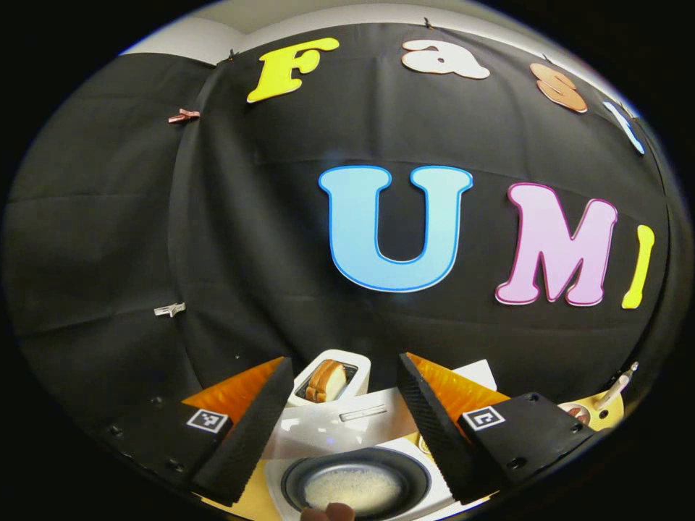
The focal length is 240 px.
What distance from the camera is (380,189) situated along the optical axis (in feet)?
1.51

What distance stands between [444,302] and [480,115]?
503 millimetres

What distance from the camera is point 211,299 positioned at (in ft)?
2.00

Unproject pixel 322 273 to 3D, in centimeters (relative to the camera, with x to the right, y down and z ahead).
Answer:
(-5.7, 3.5, 52.8)

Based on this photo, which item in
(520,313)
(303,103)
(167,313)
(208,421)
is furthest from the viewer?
(167,313)

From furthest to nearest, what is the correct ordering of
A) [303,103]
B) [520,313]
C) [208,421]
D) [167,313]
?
[167,313] > [303,103] > [520,313] > [208,421]

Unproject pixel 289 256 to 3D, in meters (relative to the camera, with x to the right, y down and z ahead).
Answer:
(-0.138, -0.011, 0.542)

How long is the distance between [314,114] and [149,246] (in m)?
0.62

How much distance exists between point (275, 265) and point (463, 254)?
1.434 feet

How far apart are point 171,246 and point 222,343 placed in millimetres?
394

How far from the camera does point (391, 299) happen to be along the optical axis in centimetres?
49.4

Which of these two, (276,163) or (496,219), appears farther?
(276,163)

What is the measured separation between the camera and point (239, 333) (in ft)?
2.05

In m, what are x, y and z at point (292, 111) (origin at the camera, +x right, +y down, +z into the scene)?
(-0.139, -0.444, 0.473)

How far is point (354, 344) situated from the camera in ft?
1.76

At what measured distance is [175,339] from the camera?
1.871 ft

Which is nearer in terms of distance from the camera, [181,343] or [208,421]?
[208,421]

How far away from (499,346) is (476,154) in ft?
1.62

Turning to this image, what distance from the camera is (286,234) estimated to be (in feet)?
1.75

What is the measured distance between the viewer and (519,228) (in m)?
0.39

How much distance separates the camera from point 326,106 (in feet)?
1.48

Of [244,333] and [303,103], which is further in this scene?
[244,333]

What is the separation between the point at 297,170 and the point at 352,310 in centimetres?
39.6
